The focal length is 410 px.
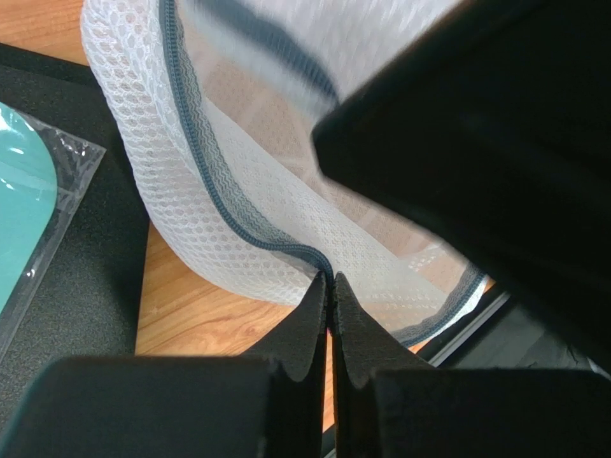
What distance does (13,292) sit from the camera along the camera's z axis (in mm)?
160

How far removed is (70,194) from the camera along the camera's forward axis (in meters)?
0.170

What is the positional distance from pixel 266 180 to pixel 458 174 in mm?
99

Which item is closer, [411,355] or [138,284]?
[411,355]

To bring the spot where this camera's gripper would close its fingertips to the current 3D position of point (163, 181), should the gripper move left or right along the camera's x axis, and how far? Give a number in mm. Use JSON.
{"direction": "left", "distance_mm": 56}

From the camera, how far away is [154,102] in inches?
4.93

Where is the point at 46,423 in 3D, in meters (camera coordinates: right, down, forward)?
(-0.019, 0.014, 0.031)

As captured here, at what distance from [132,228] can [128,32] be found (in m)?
0.085

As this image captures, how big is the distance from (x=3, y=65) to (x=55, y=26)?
0.088ft

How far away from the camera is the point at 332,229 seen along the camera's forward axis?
0.151 metres

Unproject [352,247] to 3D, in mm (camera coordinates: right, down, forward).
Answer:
(17, 7, 152)

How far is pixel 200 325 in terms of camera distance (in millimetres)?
198

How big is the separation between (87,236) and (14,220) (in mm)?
25

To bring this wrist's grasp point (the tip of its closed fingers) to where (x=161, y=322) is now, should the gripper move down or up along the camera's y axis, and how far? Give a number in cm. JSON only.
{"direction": "down", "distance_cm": 2.2}

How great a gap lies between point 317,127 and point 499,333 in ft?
0.902

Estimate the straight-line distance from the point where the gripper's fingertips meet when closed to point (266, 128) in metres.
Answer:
0.077

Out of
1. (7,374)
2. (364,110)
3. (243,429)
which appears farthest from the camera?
(7,374)

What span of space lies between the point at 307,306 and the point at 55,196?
11.8 cm

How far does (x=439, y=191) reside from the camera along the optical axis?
6.5 centimetres

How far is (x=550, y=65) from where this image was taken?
4.3 cm

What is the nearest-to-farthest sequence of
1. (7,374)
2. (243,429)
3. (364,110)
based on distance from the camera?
(243,429)
(364,110)
(7,374)

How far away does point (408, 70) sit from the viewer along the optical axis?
5.5 cm

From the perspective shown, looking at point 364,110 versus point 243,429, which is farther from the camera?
point 364,110

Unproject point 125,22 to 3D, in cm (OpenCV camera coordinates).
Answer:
(-5.1, -5.8, 11.9)

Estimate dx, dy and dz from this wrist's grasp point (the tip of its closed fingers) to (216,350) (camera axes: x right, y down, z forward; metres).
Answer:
(-0.052, 0.039, 0.053)

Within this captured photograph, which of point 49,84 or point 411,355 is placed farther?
point 49,84

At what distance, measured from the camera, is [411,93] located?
57mm
